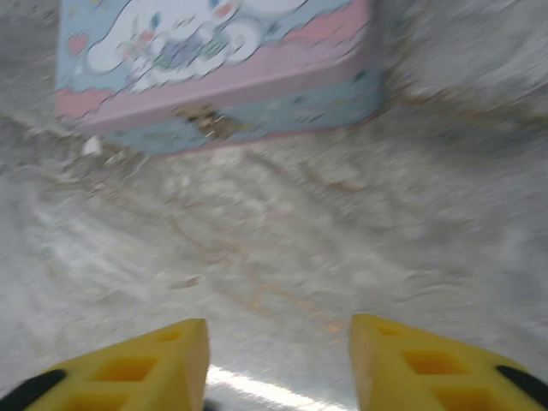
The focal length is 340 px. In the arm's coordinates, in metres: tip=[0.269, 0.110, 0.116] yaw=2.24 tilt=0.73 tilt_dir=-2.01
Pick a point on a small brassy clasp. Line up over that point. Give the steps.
Small brassy clasp: pixel (210, 120)
Going straight down, the gripper lands at: (346, 300)
Error right in the image: about -0.057 m
Error up in the image: about 0.095 m
Image right, in the arm's axes = (cos(yaw), sin(yaw)) = (cos(2.24), sin(2.24)) = (-0.620, 0.784)
Image up, in the arm's axes = (-sin(yaw), cos(yaw)) = (-0.784, -0.620)
Move = error right * image right + error up * image up = -0.057 * (-0.620, 0.784) + 0.095 * (-0.784, -0.620) = (-0.039, -0.104) m
Target = tip + move = (0.269, 0.110) + (-0.039, -0.104) = (0.230, 0.006) m
Length of the move = sqrt((-0.039)^2 + (-0.104)^2) = 0.111 m
Lined up to begin with (within 0.02 m)? 0.111 >= 0.02, so no
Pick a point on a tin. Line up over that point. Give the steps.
Tin: pixel (214, 60)
Going straight down, the gripper lands at: (346, 300)
Error right in the image: about -0.039 m
Error up in the image: about 0.110 m
Image right, in the arm's axes = (cos(yaw), sin(yaw)) = (cos(2.24), sin(2.24)) = (-0.620, 0.784)
Image up, in the arm's axes = (-sin(yaw), cos(yaw)) = (-0.784, -0.620)
Move = error right * image right + error up * image up = -0.039 * (-0.620, 0.784) + 0.110 * (-0.784, -0.620) = (-0.062, -0.099) m
Target = tip + move = (0.269, 0.110) + (-0.062, -0.099) = (0.207, 0.011) m
Length of the move = sqrt((-0.062)^2 + (-0.099)^2) = 0.117 m
Lined up to begin with (within 0.02 m)? 0.117 >= 0.02, so no
